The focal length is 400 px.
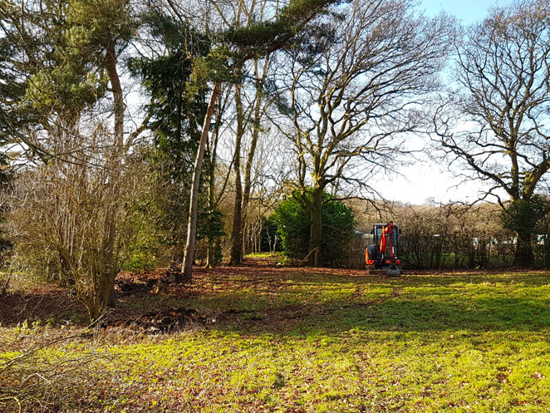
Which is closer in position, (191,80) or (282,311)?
(282,311)

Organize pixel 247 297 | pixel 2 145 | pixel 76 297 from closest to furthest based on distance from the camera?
pixel 2 145
pixel 76 297
pixel 247 297

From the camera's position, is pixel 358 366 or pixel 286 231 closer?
pixel 358 366

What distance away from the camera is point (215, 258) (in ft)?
53.5

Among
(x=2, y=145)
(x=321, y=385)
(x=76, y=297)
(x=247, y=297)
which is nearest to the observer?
(x=321, y=385)

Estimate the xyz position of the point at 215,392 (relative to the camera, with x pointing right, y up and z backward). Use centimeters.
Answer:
(-72, -225, -479)

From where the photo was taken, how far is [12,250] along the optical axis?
10429 millimetres

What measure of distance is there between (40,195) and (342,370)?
247 inches

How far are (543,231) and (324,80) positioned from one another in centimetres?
1027

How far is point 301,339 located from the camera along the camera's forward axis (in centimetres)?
705

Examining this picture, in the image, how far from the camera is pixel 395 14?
48.7 ft

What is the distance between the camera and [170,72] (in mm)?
13793

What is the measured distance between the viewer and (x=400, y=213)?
18109 millimetres

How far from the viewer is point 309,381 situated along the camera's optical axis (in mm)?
5120

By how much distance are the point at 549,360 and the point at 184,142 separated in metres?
12.4

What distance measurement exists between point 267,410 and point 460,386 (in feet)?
7.41

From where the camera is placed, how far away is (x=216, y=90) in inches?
495

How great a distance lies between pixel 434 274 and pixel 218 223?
27.0 ft

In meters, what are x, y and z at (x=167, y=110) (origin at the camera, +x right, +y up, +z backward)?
(-3.90, 3.45, -14.43)

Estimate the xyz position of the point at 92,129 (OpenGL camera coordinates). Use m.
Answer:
(-4.37, 1.85, -9.46)

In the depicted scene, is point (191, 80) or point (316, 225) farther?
point (316, 225)

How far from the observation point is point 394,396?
4524 mm

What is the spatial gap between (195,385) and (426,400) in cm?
273
